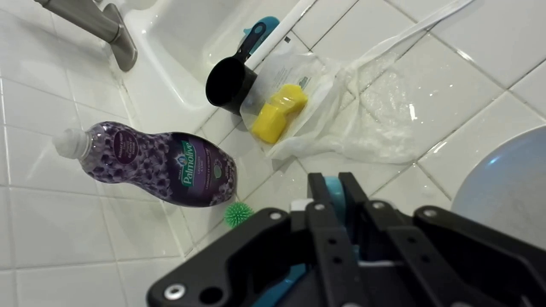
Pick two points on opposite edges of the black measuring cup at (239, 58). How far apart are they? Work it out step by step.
True size ≈ 13.2 cm
Edge pixels: (219, 106), (255, 23)
Size in pixels = √((255 − 219)² + (106 − 23)²) = 90 px
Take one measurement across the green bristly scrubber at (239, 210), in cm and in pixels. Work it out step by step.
True size ≈ 3.8 cm
Edge pixels: (225, 221), (248, 205)
Size in pixels = √((248 − 225)² + (221 − 205)²) = 28 px
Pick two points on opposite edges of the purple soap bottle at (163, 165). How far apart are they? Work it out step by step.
True size ≈ 23.6 cm
Edge pixels: (55, 148), (236, 178)
Size in pixels = √((236 − 55)² + (178 − 148)²) = 183 px
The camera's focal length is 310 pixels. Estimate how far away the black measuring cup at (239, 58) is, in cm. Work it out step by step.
Distance = focal length × true size / size in pixels = 310 × 13.2 / 90 = 45.5 cm
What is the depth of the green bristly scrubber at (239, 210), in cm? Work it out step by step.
Distance = focal length × true size / size in pixels = 310 × 3.8 / 28 = 42.1 cm
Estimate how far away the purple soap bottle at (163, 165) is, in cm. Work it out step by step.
Distance = focal length × true size / size in pixels = 310 × 23.6 / 183 = 40.0 cm
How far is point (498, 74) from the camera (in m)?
0.325
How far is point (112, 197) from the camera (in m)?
0.491
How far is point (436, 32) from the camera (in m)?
0.368
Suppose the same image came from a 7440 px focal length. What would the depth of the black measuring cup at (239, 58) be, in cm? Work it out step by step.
Distance = focal length × true size / size in pixels = 7440 × 13.2 / 90 = 1091.2 cm
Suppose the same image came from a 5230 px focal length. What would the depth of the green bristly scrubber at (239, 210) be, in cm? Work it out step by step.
Distance = focal length × true size / size in pixels = 5230 × 3.8 / 28 = 709.8 cm
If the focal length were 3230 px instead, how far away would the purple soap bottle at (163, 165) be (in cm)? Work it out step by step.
Distance = focal length × true size / size in pixels = 3230 × 23.6 / 183 = 416.5 cm
